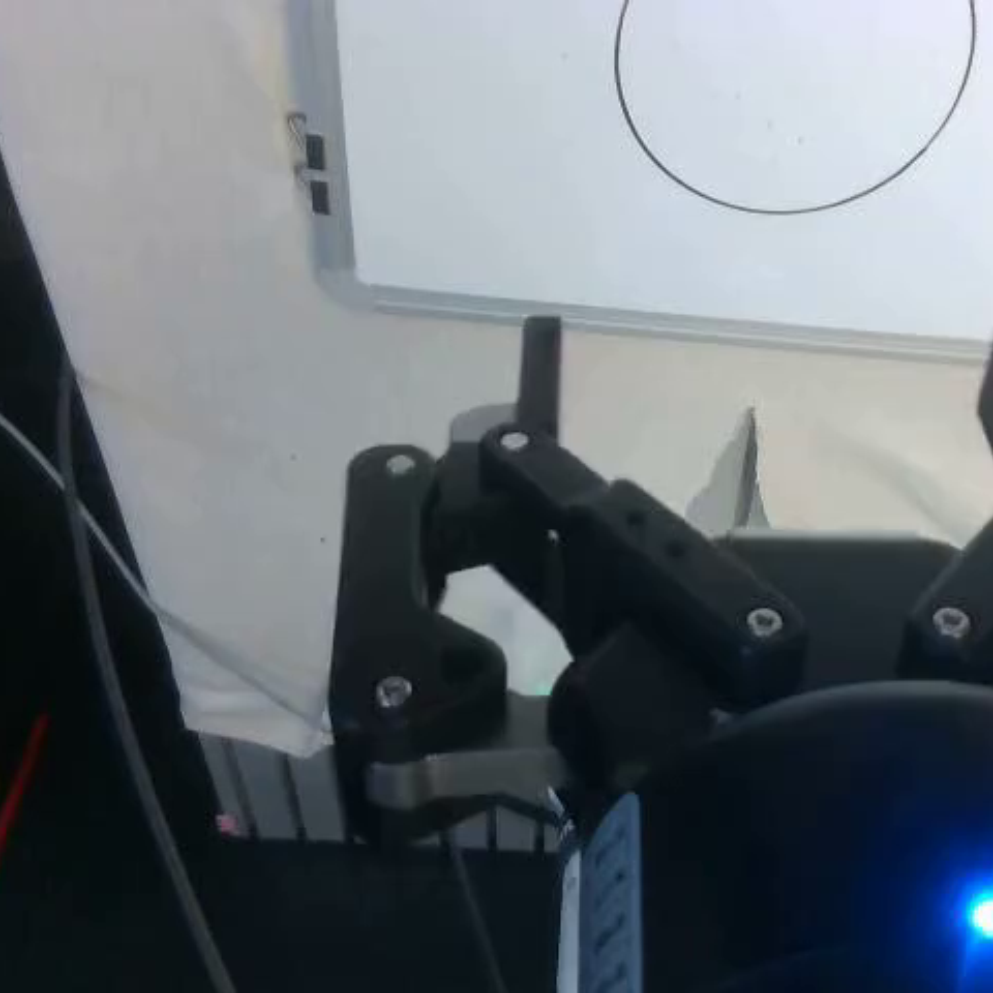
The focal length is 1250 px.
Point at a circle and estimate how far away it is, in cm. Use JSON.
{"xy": [768, 104], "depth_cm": 55.2}
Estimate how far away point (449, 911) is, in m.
1.058
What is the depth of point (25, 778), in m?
1.103
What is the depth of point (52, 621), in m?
1.150
